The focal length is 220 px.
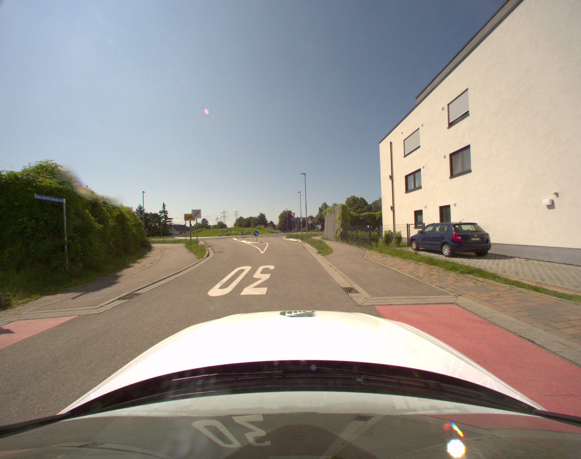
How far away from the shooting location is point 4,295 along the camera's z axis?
5101 millimetres

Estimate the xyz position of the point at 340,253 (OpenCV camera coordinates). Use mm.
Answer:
(2618, 1411, 12471)

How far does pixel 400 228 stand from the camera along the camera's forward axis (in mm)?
18399

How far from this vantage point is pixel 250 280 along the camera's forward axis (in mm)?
6614

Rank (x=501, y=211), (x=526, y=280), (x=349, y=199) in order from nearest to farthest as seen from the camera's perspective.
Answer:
(x=526, y=280), (x=501, y=211), (x=349, y=199)

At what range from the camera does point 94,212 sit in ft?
37.0

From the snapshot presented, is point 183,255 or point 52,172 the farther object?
point 183,255

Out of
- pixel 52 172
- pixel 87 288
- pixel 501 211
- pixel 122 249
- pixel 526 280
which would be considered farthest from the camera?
pixel 122 249

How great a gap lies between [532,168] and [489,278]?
581 centimetres

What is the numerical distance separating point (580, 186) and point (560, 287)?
4.50 m

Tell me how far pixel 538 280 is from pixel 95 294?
456 inches

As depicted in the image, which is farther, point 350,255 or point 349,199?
point 349,199

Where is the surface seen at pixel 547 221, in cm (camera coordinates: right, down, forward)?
(905, -23, 779)

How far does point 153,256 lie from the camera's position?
15617mm

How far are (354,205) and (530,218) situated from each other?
6581 cm

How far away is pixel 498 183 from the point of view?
9565 millimetres

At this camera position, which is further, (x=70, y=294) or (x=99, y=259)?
(x=99, y=259)

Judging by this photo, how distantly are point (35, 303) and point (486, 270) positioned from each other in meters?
12.2

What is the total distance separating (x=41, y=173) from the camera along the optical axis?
794cm

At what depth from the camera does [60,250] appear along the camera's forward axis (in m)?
7.83

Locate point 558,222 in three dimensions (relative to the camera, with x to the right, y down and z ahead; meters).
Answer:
(9.05, -0.20, 7.46)

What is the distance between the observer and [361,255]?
11.2 m

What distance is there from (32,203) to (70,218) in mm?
1024
